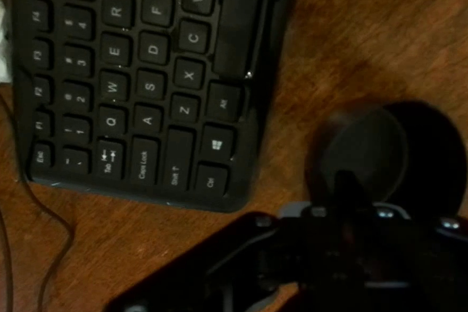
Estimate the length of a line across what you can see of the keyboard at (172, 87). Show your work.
Actual size ≈ 13.8 cm
Endpoints: (13, 87), (273, 87)
Size in the image = 273 - 13 = 260 px
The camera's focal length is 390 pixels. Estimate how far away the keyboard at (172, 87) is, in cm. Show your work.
Depth = focal length × actual size / size in the image = 390 × 13.8 / 260 = 20.7 cm
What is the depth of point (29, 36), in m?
0.195
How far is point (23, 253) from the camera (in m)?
0.283
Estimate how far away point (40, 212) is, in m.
0.266
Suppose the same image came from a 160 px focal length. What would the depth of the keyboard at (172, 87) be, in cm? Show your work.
Depth = focal length × actual size / size in the image = 160 × 13.8 / 260 = 8.5 cm
